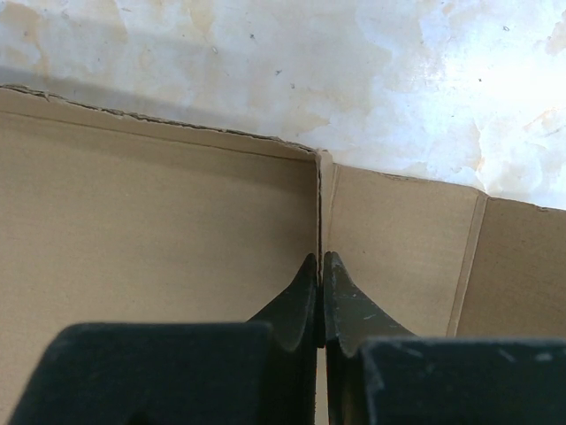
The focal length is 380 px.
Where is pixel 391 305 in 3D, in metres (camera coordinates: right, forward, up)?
(0.048, 0.163, -0.041)

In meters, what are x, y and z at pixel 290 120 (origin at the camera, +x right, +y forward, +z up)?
(0.004, 0.165, 0.039)

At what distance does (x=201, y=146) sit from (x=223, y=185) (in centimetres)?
1.9

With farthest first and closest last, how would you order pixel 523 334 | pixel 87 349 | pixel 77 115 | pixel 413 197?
pixel 77 115 > pixel 413 197 > pixel 523 334 > pixel 87 349

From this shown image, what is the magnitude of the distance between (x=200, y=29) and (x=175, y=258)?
0.101 metres

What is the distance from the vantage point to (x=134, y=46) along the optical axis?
0.175 m

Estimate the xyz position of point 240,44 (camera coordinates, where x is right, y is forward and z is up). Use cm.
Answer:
(-1.8, 16.5, 7.2)

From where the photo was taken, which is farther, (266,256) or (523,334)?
(266,256)

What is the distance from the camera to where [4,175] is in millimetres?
189

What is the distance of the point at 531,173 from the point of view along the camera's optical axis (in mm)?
148

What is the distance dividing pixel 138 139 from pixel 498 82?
155mm

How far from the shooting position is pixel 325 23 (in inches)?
6.20

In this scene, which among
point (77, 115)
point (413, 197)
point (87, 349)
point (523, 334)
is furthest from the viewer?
point (77, 115)

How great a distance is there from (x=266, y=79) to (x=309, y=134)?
30mm

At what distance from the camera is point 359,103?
0.158 m

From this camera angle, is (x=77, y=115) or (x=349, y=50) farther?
(x=77, y=115)

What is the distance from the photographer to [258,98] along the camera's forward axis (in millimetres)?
166

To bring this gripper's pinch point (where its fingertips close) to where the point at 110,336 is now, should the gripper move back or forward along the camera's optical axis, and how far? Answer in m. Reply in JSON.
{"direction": "back", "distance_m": 0.113}

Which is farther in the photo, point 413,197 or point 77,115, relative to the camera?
point 77,115

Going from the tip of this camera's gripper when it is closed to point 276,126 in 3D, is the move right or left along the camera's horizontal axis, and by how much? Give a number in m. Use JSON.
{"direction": "left", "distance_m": 0.019}

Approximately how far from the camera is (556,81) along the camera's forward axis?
142mm

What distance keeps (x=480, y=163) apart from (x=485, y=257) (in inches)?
1.54

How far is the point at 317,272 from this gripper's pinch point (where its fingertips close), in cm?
2.8

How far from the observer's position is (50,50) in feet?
0.599

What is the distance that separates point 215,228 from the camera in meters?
0.173

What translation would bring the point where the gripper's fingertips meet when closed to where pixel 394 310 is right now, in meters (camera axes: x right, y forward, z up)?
(0.033, 0.015, -0.024)
